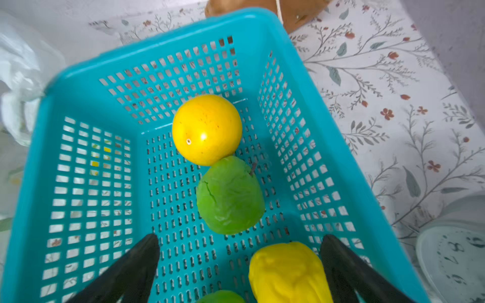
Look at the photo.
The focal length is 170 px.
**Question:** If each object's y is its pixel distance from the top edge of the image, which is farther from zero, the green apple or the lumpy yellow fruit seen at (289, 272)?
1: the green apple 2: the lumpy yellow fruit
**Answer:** 2

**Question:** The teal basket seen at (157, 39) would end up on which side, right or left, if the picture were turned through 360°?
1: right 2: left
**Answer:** 2

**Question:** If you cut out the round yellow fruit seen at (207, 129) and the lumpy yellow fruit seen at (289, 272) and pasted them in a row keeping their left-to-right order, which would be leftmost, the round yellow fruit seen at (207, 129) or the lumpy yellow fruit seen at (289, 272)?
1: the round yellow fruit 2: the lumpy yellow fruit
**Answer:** 1

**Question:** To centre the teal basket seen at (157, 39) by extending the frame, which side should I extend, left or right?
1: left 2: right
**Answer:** 1

